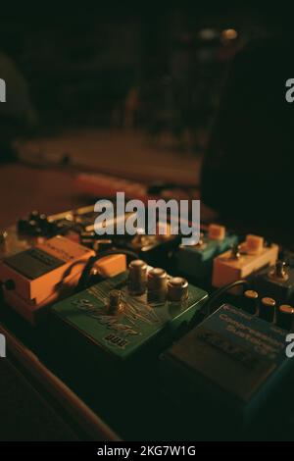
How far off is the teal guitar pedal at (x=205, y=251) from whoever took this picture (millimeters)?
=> About 719 millimeters
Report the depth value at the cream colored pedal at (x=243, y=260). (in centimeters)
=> About 69.1 centimeters
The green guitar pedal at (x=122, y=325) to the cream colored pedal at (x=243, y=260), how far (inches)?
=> About 7.4 inches
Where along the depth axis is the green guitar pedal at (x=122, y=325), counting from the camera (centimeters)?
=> About 56.7 centimeters
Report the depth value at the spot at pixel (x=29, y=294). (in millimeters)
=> About 626 millimeters
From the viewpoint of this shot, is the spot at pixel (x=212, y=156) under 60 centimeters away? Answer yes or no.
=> No
